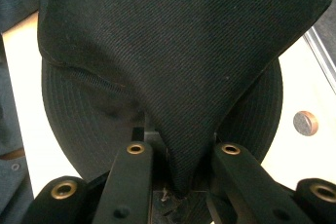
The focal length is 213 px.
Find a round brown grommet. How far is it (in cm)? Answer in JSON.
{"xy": [306, 123], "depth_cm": 40.8}
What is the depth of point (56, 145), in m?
0.393
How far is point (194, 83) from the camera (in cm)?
7.9
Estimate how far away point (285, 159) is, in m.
0.392
